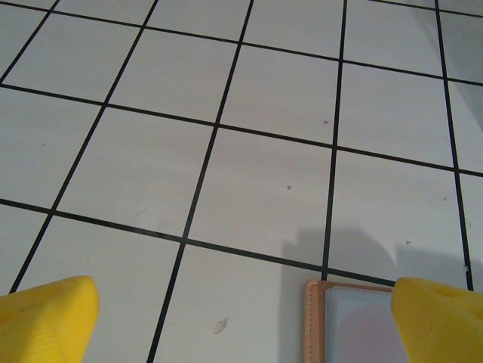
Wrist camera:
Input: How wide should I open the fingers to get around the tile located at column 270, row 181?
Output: 0.094 m
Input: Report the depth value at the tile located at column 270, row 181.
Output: 0.231 m
